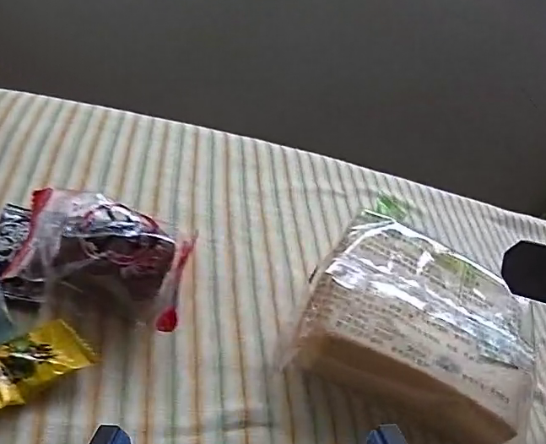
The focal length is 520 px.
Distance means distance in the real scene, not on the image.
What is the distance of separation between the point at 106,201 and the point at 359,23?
1.854 feet

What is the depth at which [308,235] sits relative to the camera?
28.0 centimetres

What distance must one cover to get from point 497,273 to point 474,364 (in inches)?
5.62

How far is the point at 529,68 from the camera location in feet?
2.390

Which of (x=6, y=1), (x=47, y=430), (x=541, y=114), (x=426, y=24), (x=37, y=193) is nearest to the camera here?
(x=47, y=430)

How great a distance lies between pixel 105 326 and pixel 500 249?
0.283m

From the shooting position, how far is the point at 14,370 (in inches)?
6.14

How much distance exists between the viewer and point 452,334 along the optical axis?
20.8cm

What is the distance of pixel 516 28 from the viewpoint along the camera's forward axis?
683 mm

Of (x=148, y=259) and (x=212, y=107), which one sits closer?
(x=148, y=259)

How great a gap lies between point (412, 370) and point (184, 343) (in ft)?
0.301

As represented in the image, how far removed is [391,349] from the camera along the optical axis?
195 mm

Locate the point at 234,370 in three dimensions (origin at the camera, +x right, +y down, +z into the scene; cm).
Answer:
(-1.5, 5.9, 20.0)

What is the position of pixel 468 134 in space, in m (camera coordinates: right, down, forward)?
(0.317, -0.149, 0.799)

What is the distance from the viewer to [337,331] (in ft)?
0.638

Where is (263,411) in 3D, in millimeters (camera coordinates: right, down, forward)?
(-3, 73, 191)

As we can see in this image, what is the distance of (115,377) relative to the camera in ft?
0.585

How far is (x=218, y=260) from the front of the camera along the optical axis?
243 millimetres

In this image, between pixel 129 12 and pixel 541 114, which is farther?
pixel 541 114

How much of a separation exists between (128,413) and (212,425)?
1.23 inches

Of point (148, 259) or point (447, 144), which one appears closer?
point (148, 259)

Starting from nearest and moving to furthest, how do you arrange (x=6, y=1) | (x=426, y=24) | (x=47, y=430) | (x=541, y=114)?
1. (x=47, y=430)
2. (x=6, y=1)
3. (x=426, y=24)
4. (x=541, y=114)

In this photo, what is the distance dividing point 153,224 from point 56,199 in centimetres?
4.4
